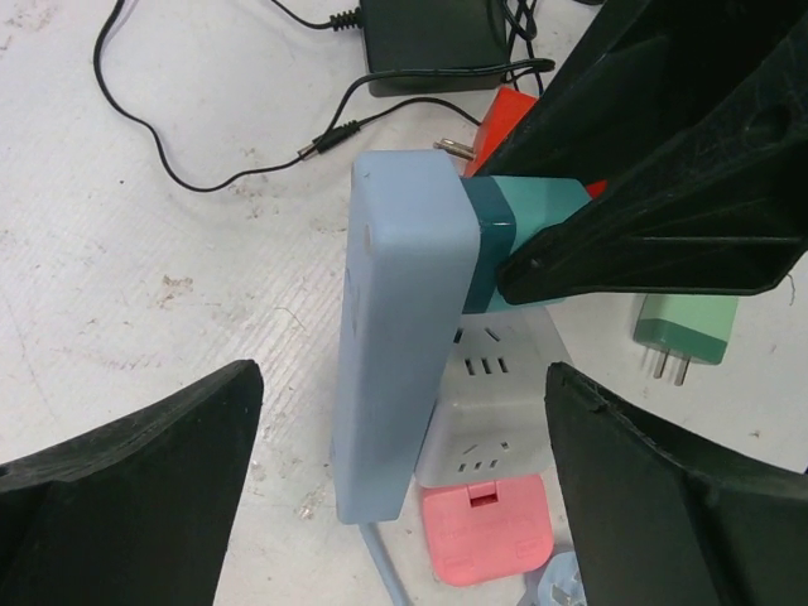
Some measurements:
1. If the robot picked up the black adapter at (424,34), which way would it have to carry it in the image to reach the socket at (487,432), down or up?
[1] down
[2] up
1
2. Are the robot's fingers to the left of the socket at (487,432)?
[1] Yes
[2] No
1
